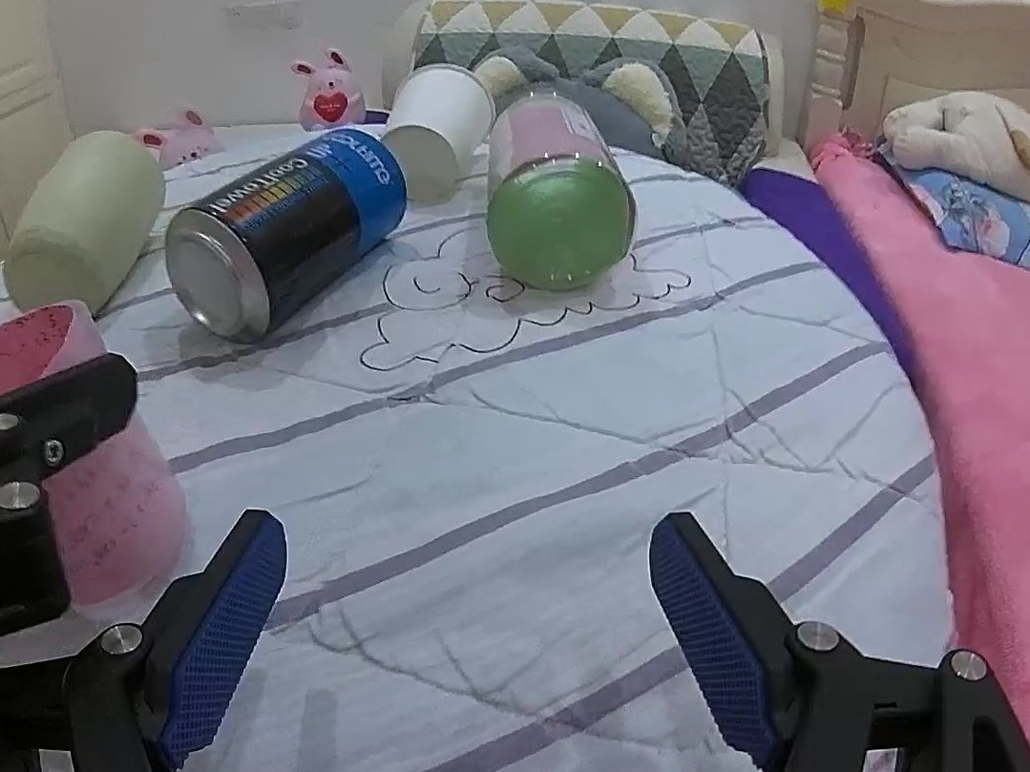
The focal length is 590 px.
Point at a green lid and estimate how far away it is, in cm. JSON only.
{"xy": [557, 220], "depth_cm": 24.1}
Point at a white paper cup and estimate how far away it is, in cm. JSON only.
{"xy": [446, 113], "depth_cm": 33.8}
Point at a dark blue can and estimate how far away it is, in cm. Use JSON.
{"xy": [286, 229], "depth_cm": 22.2}
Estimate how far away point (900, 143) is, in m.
0.756
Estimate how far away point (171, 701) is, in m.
0.061
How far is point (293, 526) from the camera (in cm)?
16.2
